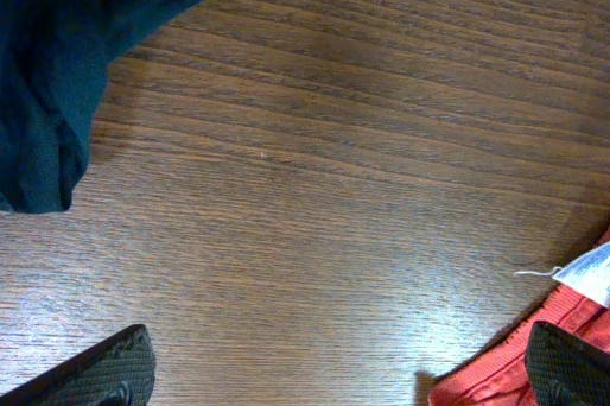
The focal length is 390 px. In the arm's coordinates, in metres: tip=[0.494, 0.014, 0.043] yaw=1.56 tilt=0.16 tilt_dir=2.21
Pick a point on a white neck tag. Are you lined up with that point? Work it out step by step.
White neck tag: pixel (598, 273)
Where the gripper would land: (323, 251)
Error right in the image: about 0.111 m
Error up in the image: about -0.015 m
Image right, in the arm's axes = (cos(yaw), sin(yaw)) = (cos(1.56), sin(1.56)) = (0.011, 1.000)
Image up, in the arm's axes = (-sin(yaw), cos(yaw)) = (-1.000, 0.011)
Move = error right * image right + error up * image up = 0.111 * (0.011, 1.000) + (-0.015) * (-1.000, 0.011) = (0.016, 0.111) m
Goal = tip + move = (0.494, 0.014) + (0.016, 0.111) = (0.510, 0.125) m
Distance to move = sqrt(0.016^2 + 0.111^2) = 0.112 m
Lined up (within 0.02 m)? 0.112 >= 0.02, so no
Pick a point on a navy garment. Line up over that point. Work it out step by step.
Navy garment: pixel (45, 39)
Where the gripper would land: (323, 251)
Error right in the image: about -0.065 m
Error up in the image: about 0.069 m
Image right, in the arm's axes = (cos(yaw), sin(yaw)) = (cos(1.56), sin(1.56)) = (0.011, 1.000)
Image up, in the arm's axes = (-sin(yaw), cos(yaw)) = (-1.000, 0.011)
Move = error right * image right + error up * image up = -0.065 * (0.011, 1.000) + 0.069 * (-1.000, 0.011) = (-0.070, -0.064) m
Goal = tip + move = (0.494, 0.014) + (-0.070, -0.064) = (0.424, -0.050) m
Distance to move = sqrt((-0.070)^2 + (-0.064)^2) = 0.095 m
Lined up before the move (within 0.02 m)? 0.095 >= 0.02, so no
